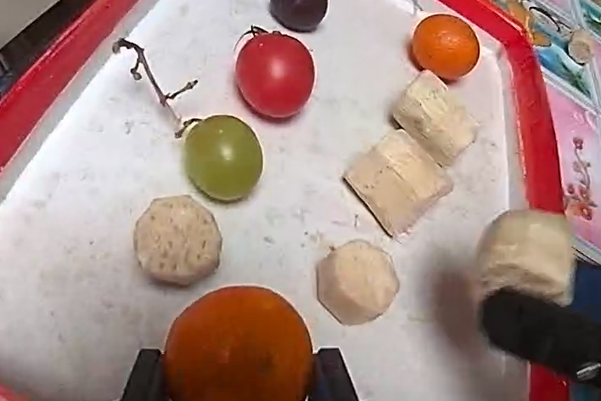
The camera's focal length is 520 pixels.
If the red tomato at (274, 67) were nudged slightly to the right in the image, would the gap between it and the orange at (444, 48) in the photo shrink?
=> yes
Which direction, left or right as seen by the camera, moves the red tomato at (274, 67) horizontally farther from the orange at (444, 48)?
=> left
